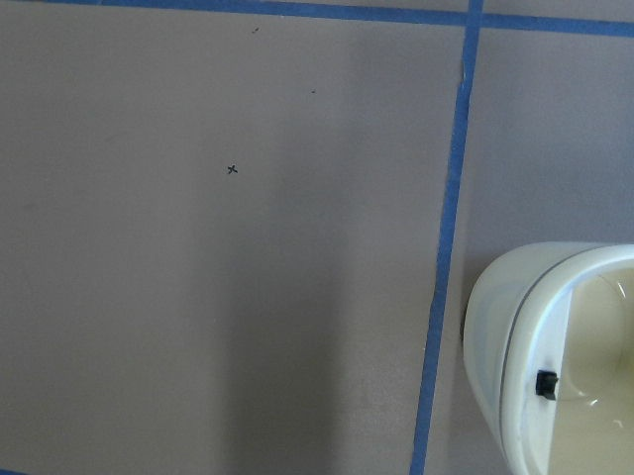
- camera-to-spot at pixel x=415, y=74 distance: 33.8 cm
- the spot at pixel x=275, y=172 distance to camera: 35.2 cm
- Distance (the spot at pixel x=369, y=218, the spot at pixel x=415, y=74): 11.1 cm
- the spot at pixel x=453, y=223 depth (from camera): 33.8 cm
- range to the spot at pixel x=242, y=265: 35.8 cm
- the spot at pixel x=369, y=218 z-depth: 34.5 cm
